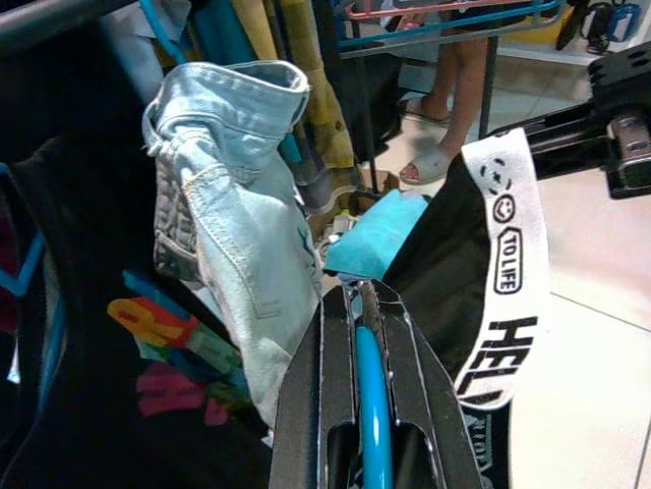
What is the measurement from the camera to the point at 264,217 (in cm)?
29.9

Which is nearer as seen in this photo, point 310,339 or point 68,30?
point 310,339

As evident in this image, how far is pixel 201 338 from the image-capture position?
1.371ft

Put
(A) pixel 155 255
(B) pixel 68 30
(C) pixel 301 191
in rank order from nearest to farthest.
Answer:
(B) pixel 68 30
(A) pixel 155 255
(C) pixel 301 191

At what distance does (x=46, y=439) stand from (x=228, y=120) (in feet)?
0.790

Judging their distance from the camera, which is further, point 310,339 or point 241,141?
point 241,141

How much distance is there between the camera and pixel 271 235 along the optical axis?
303 millimetres

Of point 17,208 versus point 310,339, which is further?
point 17,208

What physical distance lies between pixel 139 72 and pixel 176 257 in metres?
0.174

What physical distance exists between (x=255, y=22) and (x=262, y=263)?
24.1 centimetres

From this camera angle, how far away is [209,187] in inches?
10.23

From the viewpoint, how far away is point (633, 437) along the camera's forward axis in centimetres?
82.1

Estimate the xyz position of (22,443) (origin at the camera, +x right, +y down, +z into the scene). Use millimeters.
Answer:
(-185, 122, 249)

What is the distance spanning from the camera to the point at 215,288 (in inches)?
10.53

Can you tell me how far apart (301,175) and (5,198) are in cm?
32.0

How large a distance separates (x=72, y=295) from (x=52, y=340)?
1.28 inches

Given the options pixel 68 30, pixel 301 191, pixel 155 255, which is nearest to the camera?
pixel 68 30

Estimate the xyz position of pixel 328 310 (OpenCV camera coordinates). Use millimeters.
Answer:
(0, 15, 90)

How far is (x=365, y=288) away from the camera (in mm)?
100

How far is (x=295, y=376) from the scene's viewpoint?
0.076 metres

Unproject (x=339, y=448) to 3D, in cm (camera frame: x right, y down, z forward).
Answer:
(0.2, 3.3, 6.5)

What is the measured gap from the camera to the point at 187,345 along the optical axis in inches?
15.95

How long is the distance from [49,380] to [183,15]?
0.332 metres
